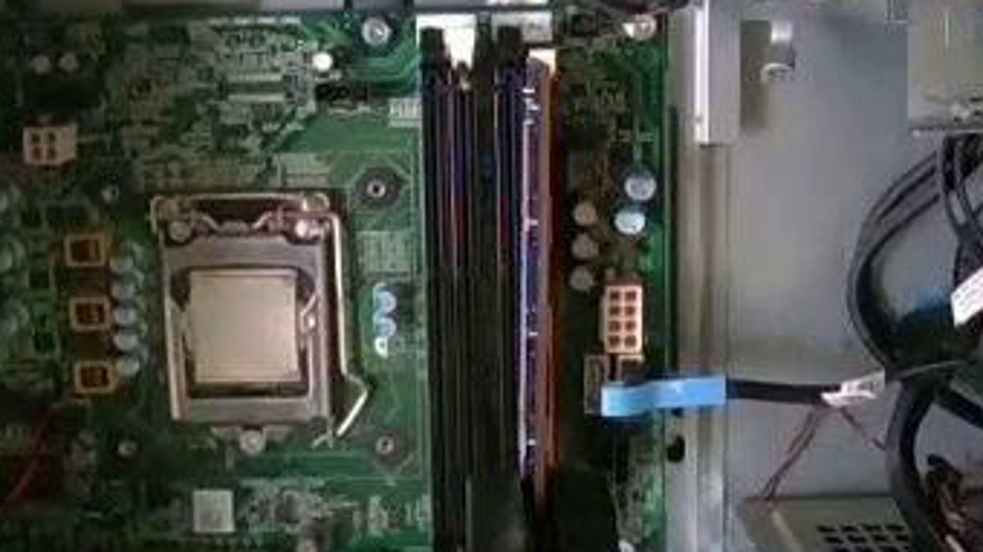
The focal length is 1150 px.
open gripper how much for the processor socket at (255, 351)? 4.9 centimetres
